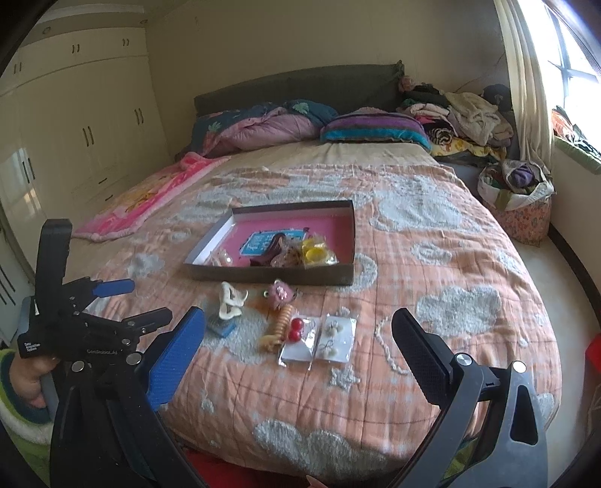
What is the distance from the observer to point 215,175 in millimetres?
1018

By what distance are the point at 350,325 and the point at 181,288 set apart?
307 millimetres

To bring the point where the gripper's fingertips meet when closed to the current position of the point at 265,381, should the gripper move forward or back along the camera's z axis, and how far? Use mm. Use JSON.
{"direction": "forward", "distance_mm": 109}

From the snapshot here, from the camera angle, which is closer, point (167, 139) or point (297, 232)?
point (297, 232)

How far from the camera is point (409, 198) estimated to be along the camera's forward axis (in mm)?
553

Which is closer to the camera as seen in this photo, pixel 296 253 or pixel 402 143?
pixel 296 253

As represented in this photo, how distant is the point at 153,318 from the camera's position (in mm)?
168

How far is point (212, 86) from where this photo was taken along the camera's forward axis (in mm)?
2028

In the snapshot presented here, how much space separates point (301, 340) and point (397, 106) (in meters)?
2.113

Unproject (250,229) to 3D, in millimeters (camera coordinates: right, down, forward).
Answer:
(-112, -37, 527)

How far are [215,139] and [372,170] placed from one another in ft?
3.560

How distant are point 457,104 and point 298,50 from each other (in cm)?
157.4

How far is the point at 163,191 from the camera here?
91.2 cm

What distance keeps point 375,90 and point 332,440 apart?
2243 mm

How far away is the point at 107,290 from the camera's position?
20.0cm

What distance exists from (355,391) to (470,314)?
0.638ft

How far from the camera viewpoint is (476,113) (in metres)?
1.055

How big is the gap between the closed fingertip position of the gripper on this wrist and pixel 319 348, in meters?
0.155

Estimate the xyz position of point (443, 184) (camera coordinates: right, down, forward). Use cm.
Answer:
(44.8, -18.9, 59.7)

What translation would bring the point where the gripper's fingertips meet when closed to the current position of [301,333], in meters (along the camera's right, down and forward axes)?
(0.002, 0.073, 0.145)

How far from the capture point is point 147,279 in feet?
1.376

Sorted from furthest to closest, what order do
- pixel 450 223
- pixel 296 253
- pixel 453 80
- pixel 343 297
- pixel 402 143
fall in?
1. pixel 453 80
2. pixel 402 143
3. pixel 450 223
4. pixel 296 253
5. pixel 343 297

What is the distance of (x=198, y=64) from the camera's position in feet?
6.131

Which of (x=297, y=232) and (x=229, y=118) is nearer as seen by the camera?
(x=297, y=232)

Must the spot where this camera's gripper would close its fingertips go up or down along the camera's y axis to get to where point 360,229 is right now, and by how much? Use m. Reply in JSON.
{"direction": "up", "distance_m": 0.069}

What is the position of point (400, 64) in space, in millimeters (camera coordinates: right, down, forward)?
(935, -1671, 1465)

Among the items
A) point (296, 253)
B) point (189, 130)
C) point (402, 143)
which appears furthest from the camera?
point (189, 130)
